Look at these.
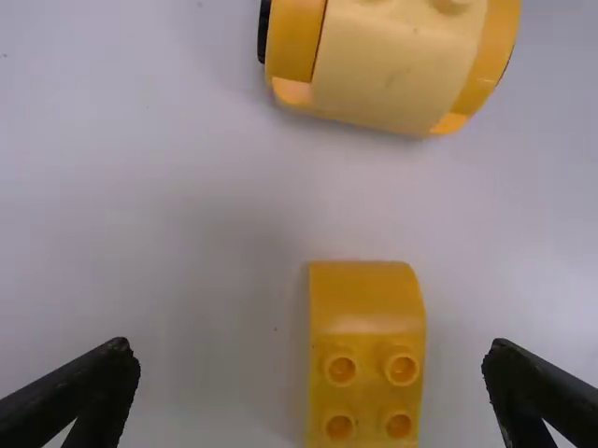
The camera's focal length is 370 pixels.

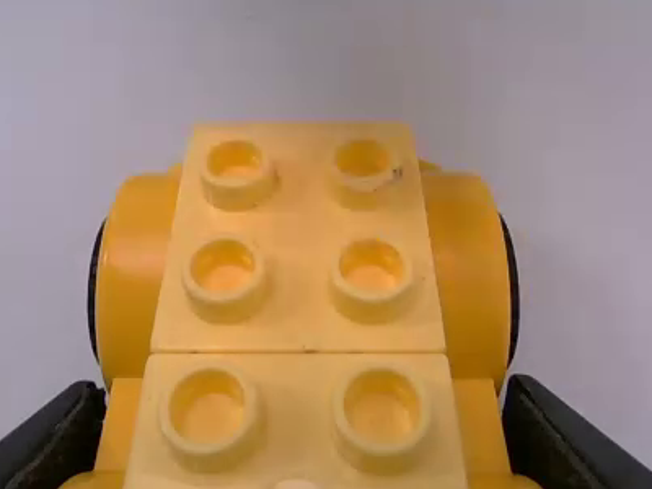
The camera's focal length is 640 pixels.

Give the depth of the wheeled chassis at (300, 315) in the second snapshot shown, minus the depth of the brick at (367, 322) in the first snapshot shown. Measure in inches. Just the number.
-1.0
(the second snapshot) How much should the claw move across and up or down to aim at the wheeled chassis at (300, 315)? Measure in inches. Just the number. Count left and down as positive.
(0.0, -1.1)
